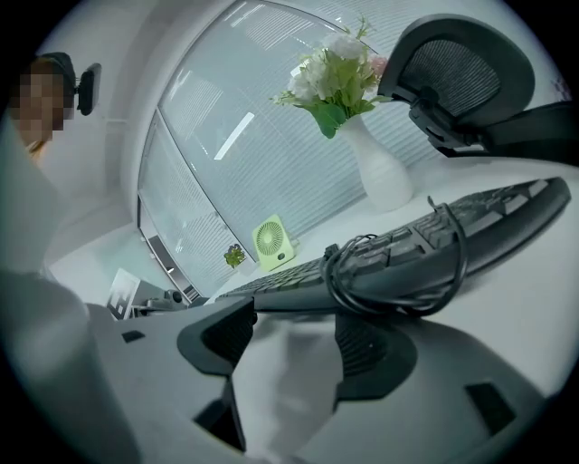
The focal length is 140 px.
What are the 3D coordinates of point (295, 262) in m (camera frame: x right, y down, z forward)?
(0.006, 0.079, 0.352)

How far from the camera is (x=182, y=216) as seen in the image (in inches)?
34.76

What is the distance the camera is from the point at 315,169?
0.502 metres

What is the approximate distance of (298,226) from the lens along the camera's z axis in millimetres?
615

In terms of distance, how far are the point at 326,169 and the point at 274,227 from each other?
29.7 cm

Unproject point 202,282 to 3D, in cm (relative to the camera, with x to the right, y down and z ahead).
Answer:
(-86.8, 47.9, 112.0)

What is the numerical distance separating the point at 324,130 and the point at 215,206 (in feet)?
2.310

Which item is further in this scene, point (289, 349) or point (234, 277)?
point (234, 277)

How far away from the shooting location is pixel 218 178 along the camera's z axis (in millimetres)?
652

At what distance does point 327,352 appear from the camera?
0.102 m

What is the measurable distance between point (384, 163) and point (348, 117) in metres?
0.108

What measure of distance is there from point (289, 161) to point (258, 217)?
303mm

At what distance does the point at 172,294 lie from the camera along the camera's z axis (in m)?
0.166

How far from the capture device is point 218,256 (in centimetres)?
86.8

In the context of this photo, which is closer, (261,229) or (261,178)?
(261,229)

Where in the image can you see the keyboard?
(408, 258)

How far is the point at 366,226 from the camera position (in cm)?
26.7

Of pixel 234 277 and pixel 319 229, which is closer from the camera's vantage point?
pixel 319 229
